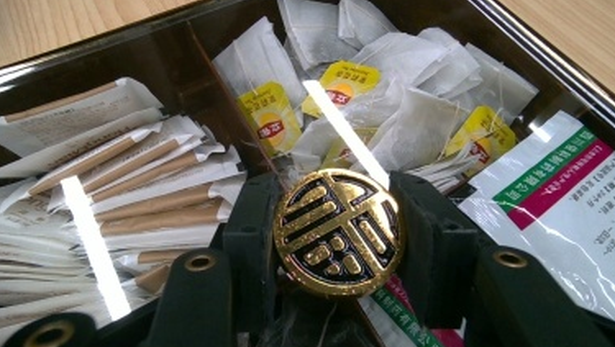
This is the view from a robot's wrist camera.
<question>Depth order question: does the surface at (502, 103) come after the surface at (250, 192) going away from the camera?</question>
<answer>yep</answer>
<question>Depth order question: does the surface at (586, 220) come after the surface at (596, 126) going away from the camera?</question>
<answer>nope</answer>
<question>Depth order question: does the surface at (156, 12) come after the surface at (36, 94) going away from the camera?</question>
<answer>yep</answer>
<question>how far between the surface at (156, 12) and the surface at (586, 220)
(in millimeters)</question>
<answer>267</answer>
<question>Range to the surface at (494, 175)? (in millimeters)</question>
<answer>126</answer>
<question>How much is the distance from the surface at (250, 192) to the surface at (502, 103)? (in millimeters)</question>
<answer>135</answer>
